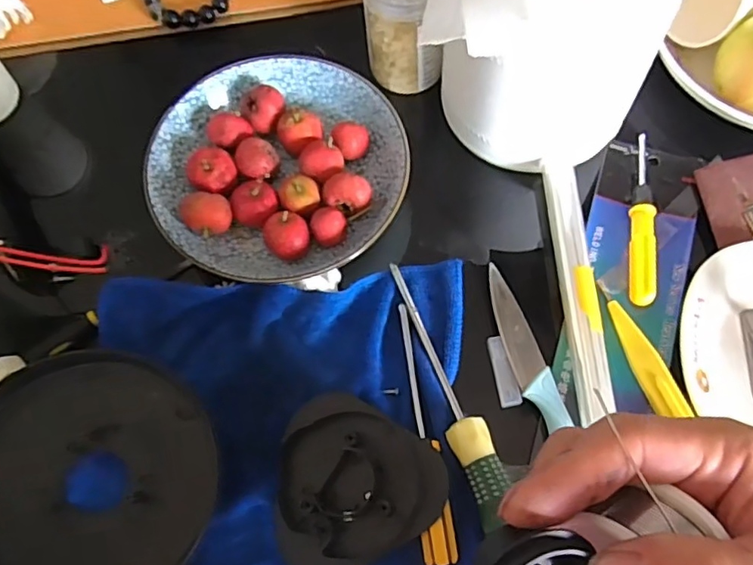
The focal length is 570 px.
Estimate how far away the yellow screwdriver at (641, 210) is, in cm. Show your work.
Edge pixels: (643, 134), (642, 307)
Real size across the line of sight ≈ 12.9 cm
Size in the image = √((643 − 642)² + (307 − 134)²) = 173 px
Depth = focal length × real size ÷ size in the image = 570 × 12.9 ÷ 173 = 42.5 cm
